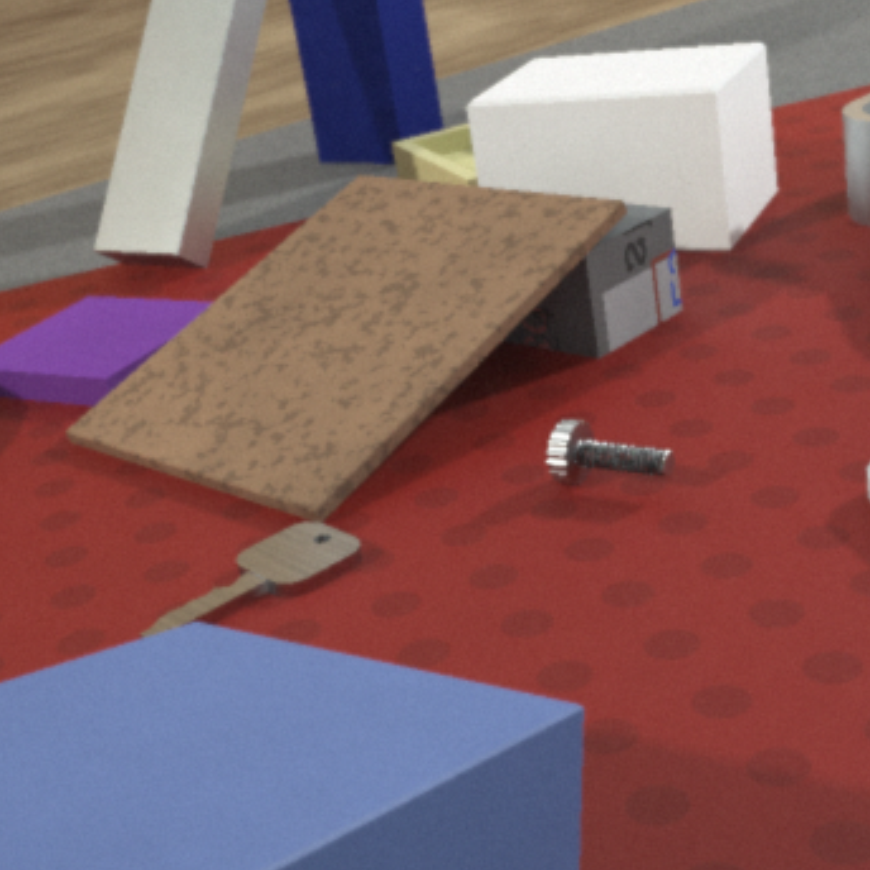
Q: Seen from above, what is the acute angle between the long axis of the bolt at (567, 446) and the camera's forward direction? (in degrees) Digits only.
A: 53
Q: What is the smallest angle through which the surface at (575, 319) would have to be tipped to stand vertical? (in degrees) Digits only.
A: 0
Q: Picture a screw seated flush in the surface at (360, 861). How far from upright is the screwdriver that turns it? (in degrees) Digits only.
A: 90
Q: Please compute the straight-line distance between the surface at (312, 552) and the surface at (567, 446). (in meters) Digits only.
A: 0.061
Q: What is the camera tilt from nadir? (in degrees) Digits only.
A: 66
